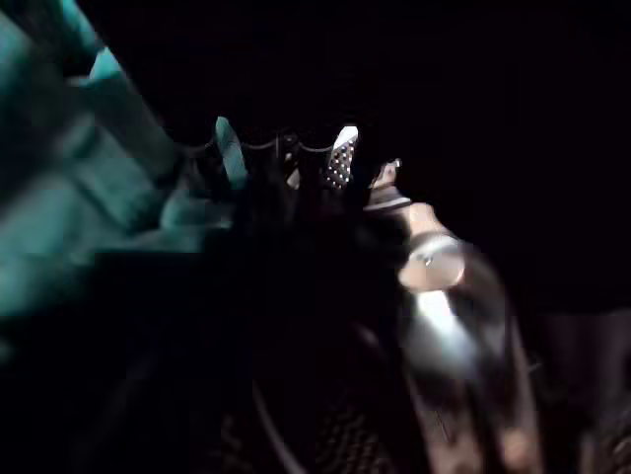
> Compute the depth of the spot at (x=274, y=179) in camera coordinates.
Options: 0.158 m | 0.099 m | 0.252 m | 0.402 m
0.099 m
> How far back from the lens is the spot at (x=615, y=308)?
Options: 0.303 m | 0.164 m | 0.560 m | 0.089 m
0.089 m
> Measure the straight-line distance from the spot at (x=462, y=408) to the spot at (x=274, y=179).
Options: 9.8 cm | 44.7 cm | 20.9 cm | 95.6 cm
9.8 cm
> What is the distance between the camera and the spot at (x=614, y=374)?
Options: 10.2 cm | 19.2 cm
10.2 cm
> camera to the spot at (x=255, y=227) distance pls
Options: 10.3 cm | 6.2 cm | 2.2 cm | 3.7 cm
10.3 cm
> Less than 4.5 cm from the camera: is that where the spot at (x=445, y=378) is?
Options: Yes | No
No
